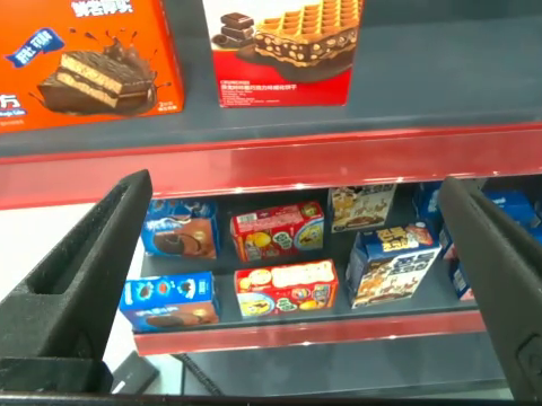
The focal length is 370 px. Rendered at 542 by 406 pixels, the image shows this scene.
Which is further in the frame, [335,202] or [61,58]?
[335,202]

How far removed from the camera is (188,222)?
1.961 feet

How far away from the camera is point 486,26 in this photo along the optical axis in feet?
1.122

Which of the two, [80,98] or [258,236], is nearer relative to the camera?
[80,98]

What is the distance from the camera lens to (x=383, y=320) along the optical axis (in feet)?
1.939

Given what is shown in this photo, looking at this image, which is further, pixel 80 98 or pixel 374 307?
pixel 374 307

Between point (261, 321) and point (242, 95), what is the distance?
410 mm

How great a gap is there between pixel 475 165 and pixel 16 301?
0.970 feet

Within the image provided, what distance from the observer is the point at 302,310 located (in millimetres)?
590

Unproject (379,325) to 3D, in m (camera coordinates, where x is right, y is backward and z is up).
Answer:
(0.176, -0.595, -0.197)

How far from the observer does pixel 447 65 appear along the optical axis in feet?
1.004

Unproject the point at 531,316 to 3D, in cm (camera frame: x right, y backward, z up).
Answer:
(5.8, -8.2, -2.5)

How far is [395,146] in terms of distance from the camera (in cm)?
27.1

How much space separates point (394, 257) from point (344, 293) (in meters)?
0.142

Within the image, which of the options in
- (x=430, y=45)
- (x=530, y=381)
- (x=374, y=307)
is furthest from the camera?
(x=374, y=307)

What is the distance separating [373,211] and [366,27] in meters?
0.343

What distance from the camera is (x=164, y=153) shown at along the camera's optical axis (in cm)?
26.5

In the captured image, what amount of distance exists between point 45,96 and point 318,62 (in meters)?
0.190

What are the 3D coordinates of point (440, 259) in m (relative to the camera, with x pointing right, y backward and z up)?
(0.295, -0.643, -0.099)

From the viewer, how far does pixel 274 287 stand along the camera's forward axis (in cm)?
53.7

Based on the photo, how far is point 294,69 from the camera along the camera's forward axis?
25.4cm

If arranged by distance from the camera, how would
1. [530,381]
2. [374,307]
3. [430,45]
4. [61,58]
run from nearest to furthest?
[530,381]
[61,58]
[430,45]
[374,307]

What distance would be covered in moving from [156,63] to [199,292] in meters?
0.360
